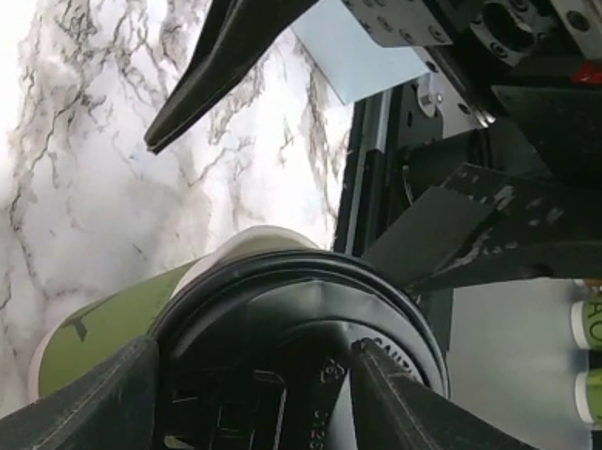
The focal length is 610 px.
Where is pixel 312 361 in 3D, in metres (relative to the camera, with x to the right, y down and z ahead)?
(0.003, 0.034, 0.149)

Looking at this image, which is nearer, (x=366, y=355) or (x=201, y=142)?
(x=366, y=355)

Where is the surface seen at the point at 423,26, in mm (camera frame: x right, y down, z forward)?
(35, -57, 181)

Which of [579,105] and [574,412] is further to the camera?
[574,412]

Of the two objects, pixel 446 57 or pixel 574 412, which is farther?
pixel 574 412

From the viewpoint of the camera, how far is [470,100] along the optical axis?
0.707 ft

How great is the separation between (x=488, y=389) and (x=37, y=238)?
1.414 feet

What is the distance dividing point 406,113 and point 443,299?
0.515ft

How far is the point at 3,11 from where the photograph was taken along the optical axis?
25.5cm

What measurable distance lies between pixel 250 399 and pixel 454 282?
8.9 centimetres

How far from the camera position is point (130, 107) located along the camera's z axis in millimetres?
297

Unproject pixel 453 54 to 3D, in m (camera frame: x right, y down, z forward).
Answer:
(0.050, -0.056, 0.205)

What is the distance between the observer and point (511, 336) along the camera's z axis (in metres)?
0.605

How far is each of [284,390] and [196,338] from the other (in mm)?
26

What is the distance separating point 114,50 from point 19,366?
0.158 meters

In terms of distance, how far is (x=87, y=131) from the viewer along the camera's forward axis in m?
0.274

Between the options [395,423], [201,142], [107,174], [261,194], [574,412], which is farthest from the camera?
[574,412]

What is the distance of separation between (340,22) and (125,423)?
344 mm

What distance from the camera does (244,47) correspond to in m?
0.162

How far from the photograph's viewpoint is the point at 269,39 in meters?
0.159

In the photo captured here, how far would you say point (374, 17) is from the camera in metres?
0.200

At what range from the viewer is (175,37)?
331 mm

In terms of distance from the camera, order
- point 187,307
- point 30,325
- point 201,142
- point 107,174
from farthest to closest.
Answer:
1. point 201,142
2. point 107,174
3. point 30,325
4. point 187,307
